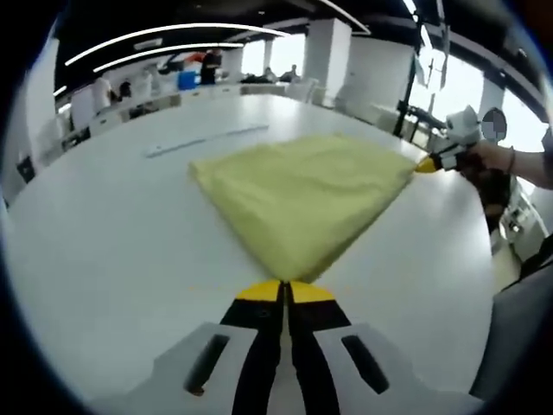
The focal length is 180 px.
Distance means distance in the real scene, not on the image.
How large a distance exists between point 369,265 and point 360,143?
0.323 meters

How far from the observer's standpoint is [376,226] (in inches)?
7.19

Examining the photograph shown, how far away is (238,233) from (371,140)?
0.447 metres

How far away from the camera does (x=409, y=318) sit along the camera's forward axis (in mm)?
100

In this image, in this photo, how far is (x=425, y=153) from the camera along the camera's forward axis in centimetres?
48.1

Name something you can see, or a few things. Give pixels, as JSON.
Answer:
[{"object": "white bench", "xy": [104, 251]}]

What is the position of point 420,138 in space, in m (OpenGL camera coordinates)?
(1.552, 0.739, -1.554)

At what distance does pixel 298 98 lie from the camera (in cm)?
224.5

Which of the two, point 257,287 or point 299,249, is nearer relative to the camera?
point 257,287

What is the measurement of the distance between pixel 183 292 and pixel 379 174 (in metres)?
0.307

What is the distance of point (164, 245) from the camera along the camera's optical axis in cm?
13.9

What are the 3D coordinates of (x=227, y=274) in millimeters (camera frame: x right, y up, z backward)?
(-43, -54, -128)

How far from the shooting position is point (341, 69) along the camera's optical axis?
129.63 inches

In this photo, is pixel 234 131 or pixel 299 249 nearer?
pixel 299 249

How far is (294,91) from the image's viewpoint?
7.071 feet

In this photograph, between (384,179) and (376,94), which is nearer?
(384,179)

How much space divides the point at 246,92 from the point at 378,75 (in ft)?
10.376

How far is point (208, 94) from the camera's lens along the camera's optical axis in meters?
1.775
